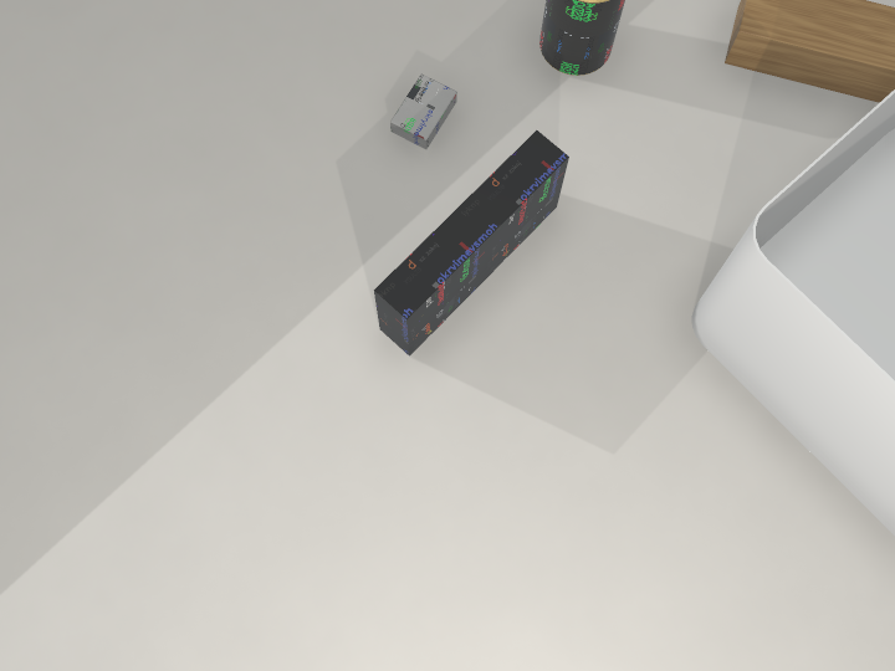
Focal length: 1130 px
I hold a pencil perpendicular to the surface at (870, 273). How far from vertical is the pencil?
0°.

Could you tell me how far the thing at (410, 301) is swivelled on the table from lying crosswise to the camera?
47°.

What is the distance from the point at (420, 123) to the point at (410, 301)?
0.21m.

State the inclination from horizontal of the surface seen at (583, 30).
90°.

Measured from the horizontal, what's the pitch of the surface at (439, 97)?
0°.

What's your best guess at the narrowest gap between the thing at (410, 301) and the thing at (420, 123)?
0.09m.

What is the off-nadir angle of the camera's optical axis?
17°.

